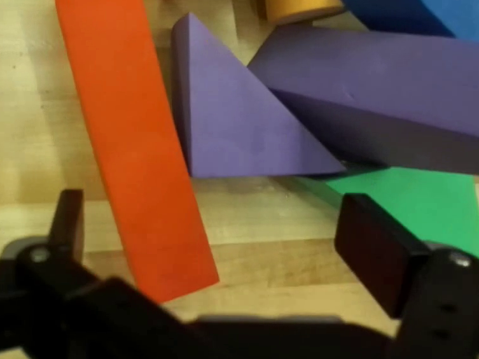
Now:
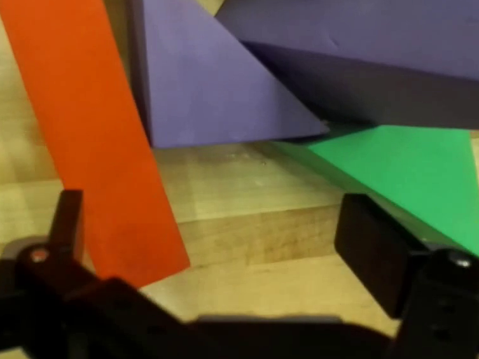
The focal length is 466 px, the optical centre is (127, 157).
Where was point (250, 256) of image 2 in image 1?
[272, 279]
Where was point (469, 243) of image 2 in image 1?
hidden
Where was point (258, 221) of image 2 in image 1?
[280, 247]
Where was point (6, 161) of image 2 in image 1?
[62, 182]
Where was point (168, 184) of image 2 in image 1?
[202, 209]
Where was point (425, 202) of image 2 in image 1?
[432, 237]
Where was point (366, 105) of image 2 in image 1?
[378, 149]
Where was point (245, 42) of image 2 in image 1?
[273, 90]
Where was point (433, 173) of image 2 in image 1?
[440, 211]
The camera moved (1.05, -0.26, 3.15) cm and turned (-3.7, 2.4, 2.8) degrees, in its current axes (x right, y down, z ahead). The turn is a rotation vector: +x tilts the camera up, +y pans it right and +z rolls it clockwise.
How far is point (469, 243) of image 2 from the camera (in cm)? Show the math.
Match in image 1: hidden, so can't triangulate
Estimated depth ≈ 20.5 cm
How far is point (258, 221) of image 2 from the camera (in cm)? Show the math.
Match in image 1: (280, 247)
Lens distortion: small
Corrected for the turn = (280, 247) rotated by (3.7, -2.4, -2.8) degrees = (261, 208)
Disparity in y = 208 - 221 = -13 px
Pixels from centre = 208 - 157 = 51 px
Depth = (focal length * move down - pixels from centre * move ahead) / disparity = (466 * (-0.26) - 51 * 3.15) / (-13) = (-121.16 - 160.65) / (-13) = -281.81 / (-13) = 21.7 cm
